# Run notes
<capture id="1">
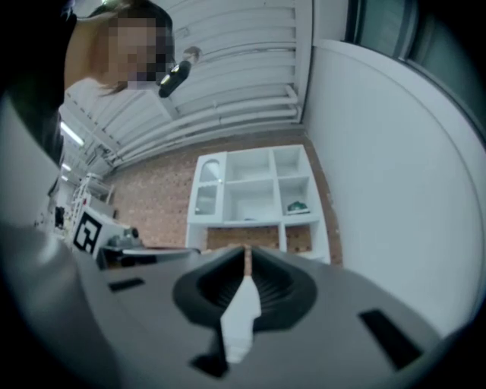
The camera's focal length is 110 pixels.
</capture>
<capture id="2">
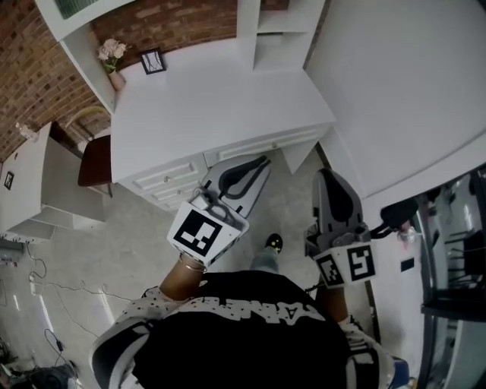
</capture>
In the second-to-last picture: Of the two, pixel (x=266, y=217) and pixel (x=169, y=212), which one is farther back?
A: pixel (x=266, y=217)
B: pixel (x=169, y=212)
B
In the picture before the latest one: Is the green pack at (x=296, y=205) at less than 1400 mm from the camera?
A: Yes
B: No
A
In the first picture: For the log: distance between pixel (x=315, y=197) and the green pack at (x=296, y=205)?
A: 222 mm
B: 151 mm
B
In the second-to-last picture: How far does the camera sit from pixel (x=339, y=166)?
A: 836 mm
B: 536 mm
A
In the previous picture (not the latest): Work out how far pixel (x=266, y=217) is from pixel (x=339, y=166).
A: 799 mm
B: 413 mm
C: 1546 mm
A
